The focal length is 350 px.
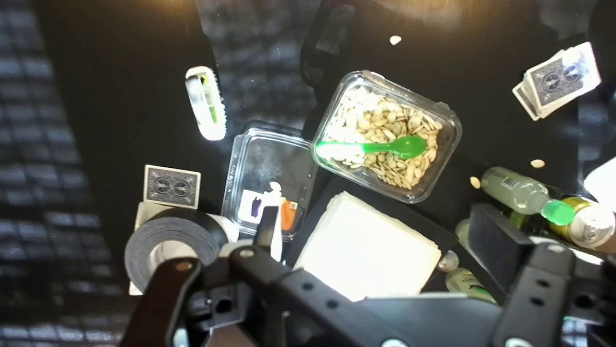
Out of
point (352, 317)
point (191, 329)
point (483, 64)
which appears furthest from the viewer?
point (483, 64)

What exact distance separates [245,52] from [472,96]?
347mm

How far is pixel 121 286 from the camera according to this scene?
2.064ft

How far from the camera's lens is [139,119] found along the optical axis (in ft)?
1.823

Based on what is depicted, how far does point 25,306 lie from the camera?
645mm

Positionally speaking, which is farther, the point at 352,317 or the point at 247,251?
the point at 247,251

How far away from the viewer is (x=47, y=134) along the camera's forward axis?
568 millimetres

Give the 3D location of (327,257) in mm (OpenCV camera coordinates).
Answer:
(26, 125, 541)

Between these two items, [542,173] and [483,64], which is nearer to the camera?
[483,64]

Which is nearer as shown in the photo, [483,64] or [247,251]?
[247,251]

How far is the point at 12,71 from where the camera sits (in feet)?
1.796

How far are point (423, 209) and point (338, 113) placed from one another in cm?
21.8

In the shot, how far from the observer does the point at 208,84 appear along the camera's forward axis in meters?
0.476

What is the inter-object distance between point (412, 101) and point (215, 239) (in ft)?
1.137

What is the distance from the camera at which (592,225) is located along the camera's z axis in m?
0.463

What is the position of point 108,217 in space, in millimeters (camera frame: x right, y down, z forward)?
(-341, 70, 598)

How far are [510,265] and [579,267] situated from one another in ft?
0.071

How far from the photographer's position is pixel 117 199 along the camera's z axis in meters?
0.589

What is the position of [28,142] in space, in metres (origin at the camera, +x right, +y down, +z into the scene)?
(-0.456, -0.053, 0.573)

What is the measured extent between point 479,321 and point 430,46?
0.507m

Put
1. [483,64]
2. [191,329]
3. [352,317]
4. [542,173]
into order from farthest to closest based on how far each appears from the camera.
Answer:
[542,173] → [483,64] → [191,329] → [352,317]

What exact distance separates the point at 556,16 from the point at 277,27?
399 mm

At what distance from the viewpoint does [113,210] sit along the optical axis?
59.5cm
